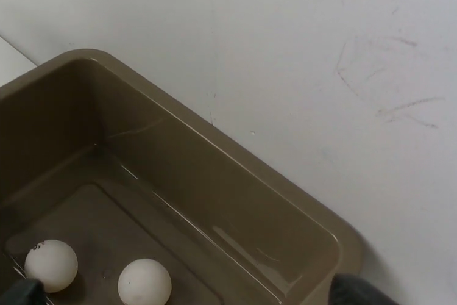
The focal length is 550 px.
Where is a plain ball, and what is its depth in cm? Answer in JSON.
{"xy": [52, 260], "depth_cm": 41.6}
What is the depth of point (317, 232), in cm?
37.4
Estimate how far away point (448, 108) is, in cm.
26.6
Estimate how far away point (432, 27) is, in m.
0.247
